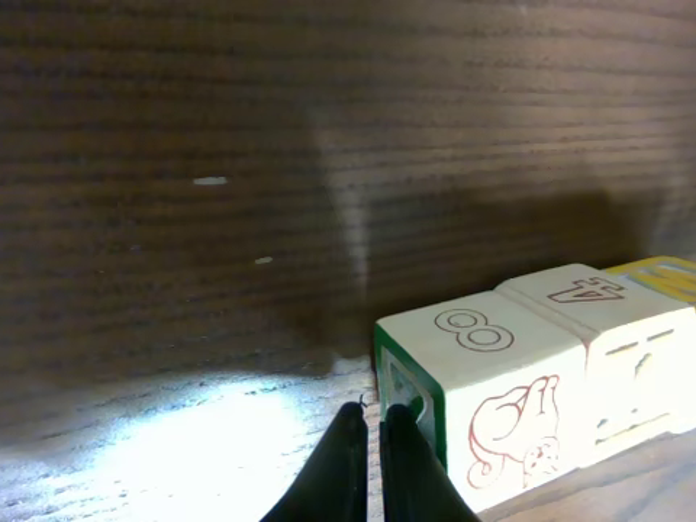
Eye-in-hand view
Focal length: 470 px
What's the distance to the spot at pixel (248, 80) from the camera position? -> Approx. 3.2in
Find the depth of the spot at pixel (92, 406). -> Approx. 3.6in
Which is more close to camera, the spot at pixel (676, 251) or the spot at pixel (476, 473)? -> The spot at pixel (476, 473)
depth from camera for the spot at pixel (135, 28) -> Approx. 2.9in
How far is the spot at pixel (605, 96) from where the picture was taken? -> Approx. 4.3in
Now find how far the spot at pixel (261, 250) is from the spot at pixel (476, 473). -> Approx. 2.2in
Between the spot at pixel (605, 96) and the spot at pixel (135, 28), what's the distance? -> Approx. 4.0in
